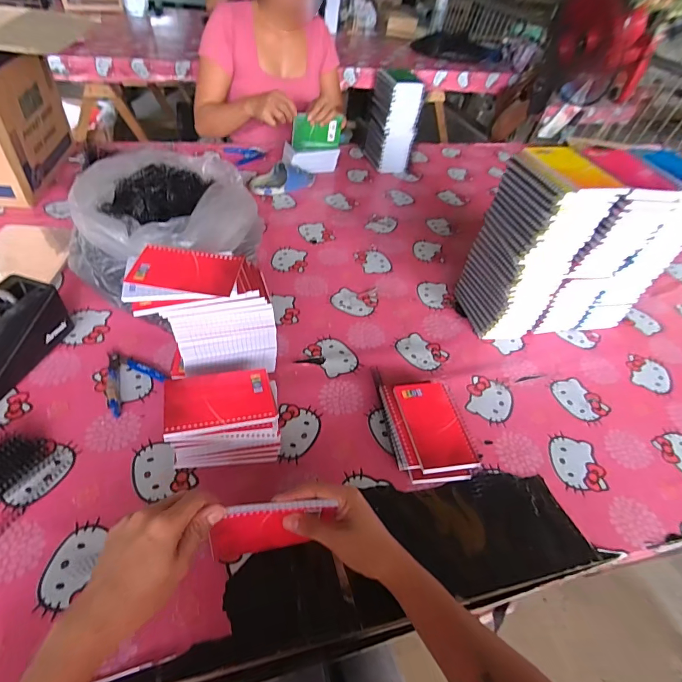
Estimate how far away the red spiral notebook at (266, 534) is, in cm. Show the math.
Opposite edges: (209, 539), (338, 505)
True span ~ 13.7 cm
Apparent span = sqrt((338 - 209)**2 + (539 - 505)**2) = 133 px
Focal length ~ 400 px
Distance = focal length * true span / apparent span = 400 * 13.7 / 133 = 41.2 cm
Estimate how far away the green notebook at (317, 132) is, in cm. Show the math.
Opposite edges: (292, 131), (342, 131)
True span ~ 13.1 cm
Apparent span = 342 - 292 = 50 px
Distance = focal length * true span / apparent span = 400 * 13.1 / 50 = 104.8 cm
